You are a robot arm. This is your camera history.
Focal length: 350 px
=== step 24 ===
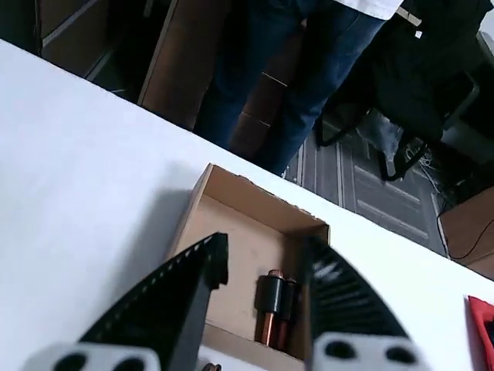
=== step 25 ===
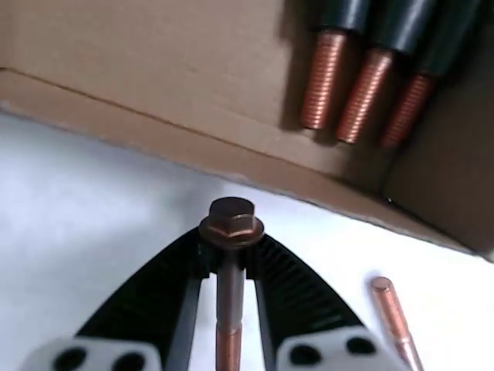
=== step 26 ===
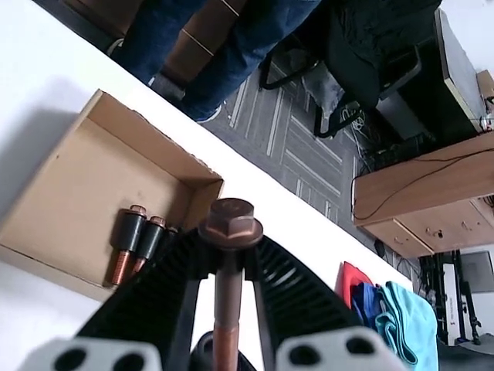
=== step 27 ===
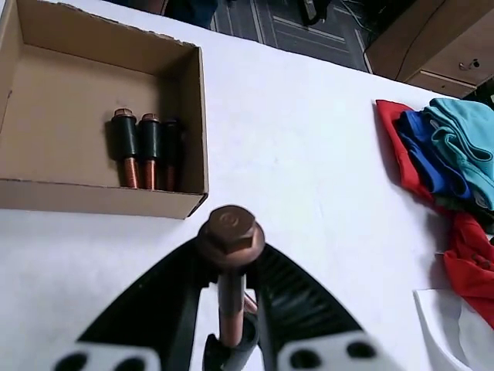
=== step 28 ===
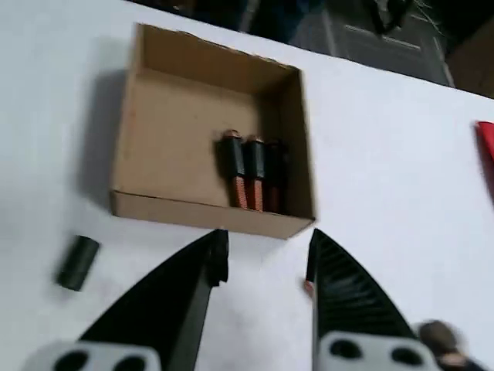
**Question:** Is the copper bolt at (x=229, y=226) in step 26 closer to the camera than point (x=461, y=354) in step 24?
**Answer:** Yes

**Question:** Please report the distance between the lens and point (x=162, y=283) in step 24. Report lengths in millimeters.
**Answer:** 100 mm

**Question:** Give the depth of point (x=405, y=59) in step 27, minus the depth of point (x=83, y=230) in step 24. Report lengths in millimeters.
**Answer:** 1647 mm

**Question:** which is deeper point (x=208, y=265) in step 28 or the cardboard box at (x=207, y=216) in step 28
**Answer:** The cardboard box at (x=207, y=216) in step 28

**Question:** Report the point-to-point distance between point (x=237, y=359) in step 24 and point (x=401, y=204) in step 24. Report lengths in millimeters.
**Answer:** 1886 mm

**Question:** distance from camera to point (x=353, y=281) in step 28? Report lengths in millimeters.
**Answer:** 99 mm

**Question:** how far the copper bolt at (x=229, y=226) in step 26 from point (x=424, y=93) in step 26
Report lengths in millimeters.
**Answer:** 2598 mm

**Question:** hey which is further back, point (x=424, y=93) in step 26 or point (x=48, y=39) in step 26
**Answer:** Point (x=424, y=93) in step 26

